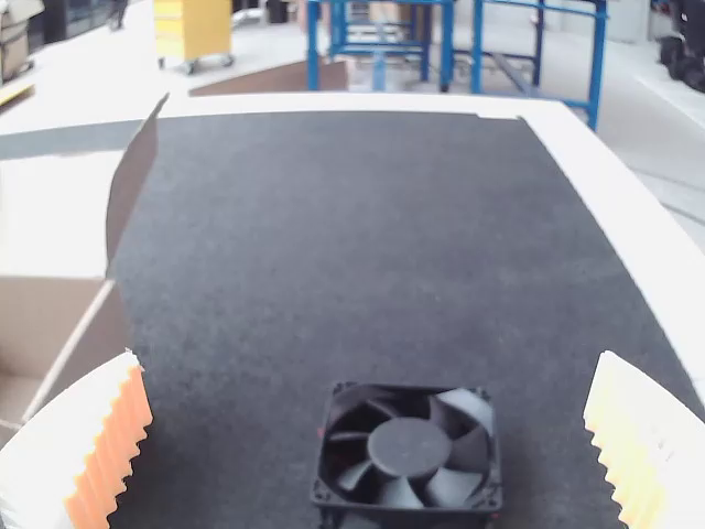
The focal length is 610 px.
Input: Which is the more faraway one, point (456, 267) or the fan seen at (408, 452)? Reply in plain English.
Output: Between point (456, 267) and the fan seen at (408, 452), the more distant from the lens is point (456, 267).
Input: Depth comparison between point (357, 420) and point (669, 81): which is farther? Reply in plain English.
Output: Given point (357, 420) and point (669, 81), the farther one from the lens is point (669, 81).
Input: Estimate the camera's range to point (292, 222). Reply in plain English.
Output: The camera is separated from point (292, 222) by 602 mm.
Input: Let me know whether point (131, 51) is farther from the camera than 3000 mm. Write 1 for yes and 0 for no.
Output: 1
